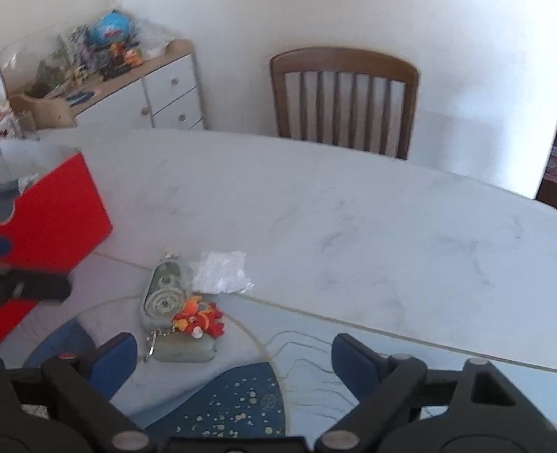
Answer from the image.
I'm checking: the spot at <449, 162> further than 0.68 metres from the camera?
Yes
